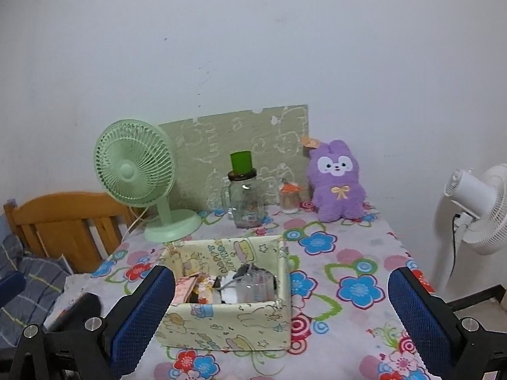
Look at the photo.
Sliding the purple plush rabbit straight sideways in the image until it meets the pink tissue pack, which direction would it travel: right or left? Left
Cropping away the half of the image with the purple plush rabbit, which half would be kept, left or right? Left
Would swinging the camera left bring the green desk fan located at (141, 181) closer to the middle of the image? Yes
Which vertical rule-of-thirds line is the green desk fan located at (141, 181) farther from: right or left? Right
